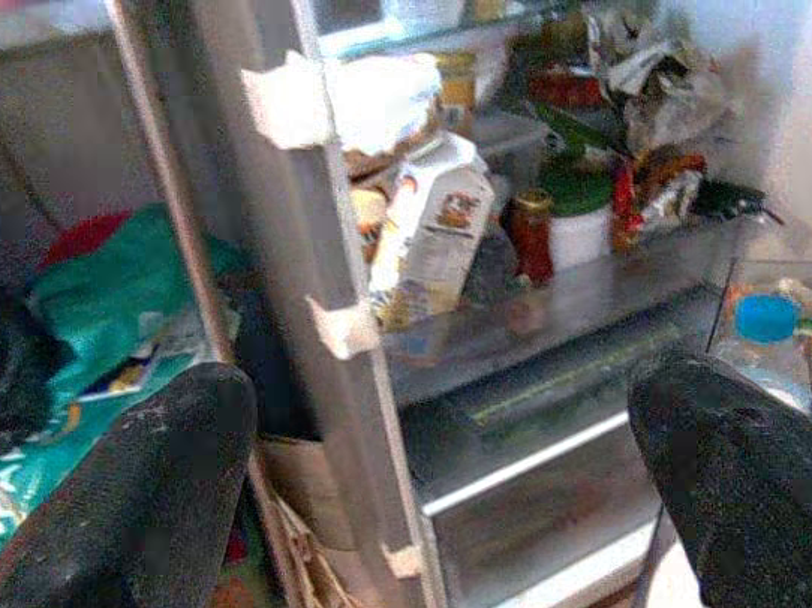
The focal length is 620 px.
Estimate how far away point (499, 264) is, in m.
0.634
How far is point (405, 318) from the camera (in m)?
0.622
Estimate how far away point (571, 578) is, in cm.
79.0
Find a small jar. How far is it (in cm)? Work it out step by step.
Pixel: (531, 220)
Opposite edges: (530, 189), (532, 282)
Size in pixels = sqrt((532 - 530)^2 + (282 - 189)^2) = 93 px
True size ≈ 9.8 cm
Distance = focal length * true size / size in pixels = 620 * 9.8 / 93 = 65.3 cm
